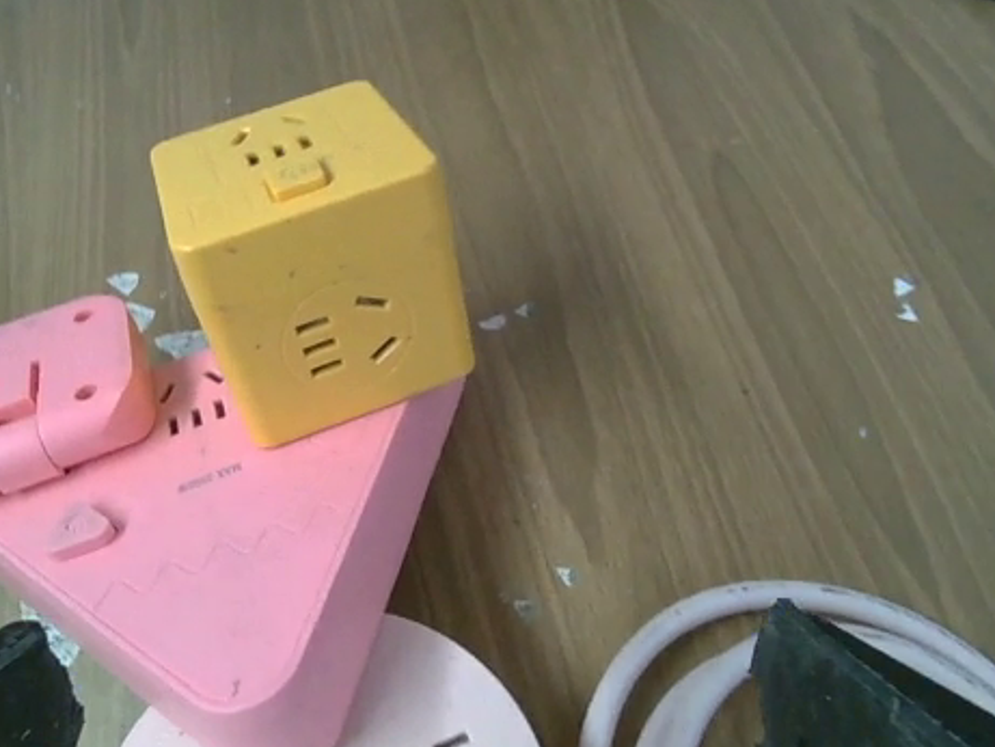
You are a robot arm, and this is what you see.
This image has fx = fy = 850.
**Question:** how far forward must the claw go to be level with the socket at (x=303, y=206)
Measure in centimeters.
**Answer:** 9.9 cm forward.

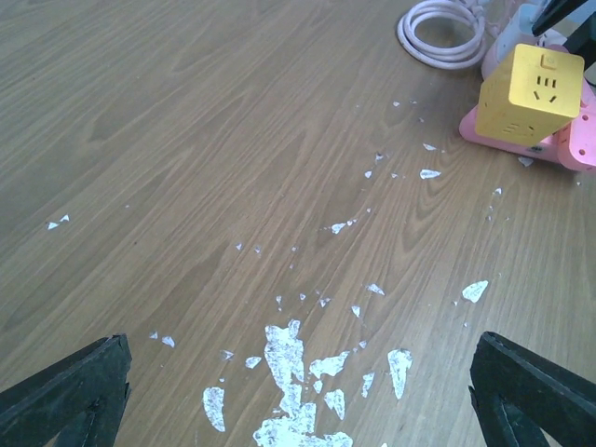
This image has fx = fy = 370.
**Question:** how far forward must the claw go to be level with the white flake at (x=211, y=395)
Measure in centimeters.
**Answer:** 9.3 cm forward.

